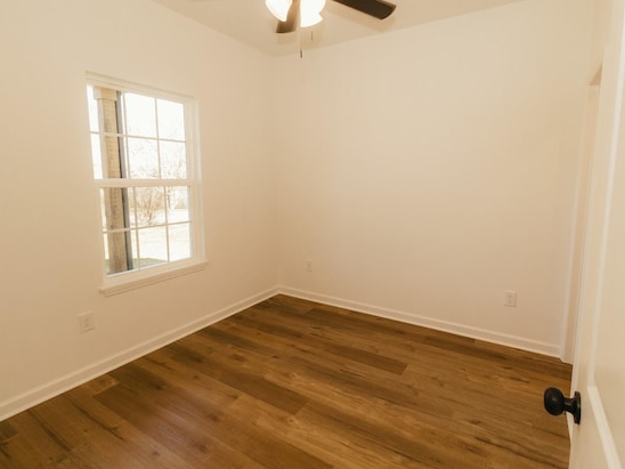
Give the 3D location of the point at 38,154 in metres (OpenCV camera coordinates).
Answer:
(-1.62, -0.47, 2.03)

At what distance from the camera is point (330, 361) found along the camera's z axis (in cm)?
256

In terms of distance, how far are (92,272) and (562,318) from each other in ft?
11.2

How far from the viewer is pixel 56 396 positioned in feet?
7.14

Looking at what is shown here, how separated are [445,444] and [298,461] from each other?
2.52 ft

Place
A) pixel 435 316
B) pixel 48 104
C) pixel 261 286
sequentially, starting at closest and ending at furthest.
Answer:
pixel 48 104, pixel 435 316, pixel 261 286

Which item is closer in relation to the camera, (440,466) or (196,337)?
(440,466)

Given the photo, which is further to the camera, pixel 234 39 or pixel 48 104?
pixel 234 39

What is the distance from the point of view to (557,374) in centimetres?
232

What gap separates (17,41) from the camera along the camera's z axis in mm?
1908

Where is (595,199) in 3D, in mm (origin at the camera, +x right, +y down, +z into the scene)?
(638, -80, 738)

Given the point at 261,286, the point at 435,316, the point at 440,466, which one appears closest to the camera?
the point at 440,466

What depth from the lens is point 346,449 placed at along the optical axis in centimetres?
173

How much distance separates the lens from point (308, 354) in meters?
2.66

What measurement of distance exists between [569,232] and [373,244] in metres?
1.57

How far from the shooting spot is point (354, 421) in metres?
1.92

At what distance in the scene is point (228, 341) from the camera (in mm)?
2880

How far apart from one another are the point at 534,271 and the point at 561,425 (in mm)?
1122

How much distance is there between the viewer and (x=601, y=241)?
648mm

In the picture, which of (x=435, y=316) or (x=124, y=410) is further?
(x=435, y=316)

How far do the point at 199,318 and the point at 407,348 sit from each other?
186 centimetres

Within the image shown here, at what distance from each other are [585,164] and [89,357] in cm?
364

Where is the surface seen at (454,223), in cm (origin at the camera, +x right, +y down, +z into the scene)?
(123, -10, 287)
